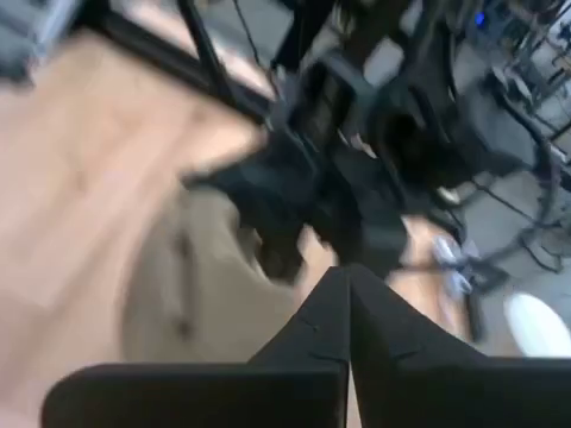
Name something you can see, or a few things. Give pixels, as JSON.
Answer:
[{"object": "blurred hat", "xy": [176, 297]}]

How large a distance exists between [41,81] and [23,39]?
0.089m

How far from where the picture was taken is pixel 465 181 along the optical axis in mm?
262

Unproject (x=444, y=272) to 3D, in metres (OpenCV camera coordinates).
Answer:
(0.267, 0.099, 0.629)

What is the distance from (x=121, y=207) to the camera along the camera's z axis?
0.447m

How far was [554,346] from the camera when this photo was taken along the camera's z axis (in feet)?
1.241

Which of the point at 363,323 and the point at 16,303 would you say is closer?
the point at 363,323

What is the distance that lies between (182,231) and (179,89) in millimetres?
467

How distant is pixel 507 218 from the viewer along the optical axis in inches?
114.77

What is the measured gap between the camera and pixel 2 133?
438 millimetres

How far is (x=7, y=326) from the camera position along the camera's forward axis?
33.0 centimetres

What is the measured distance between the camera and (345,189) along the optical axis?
9.80 inches

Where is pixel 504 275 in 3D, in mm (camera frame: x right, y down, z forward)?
(393, 110, 661)

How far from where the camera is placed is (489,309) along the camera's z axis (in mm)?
618

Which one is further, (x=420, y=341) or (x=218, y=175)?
(x=218, y=175)

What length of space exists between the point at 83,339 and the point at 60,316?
0.096 feet

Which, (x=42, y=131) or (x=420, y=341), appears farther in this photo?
(x=42, y=131)

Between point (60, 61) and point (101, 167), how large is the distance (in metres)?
0.194
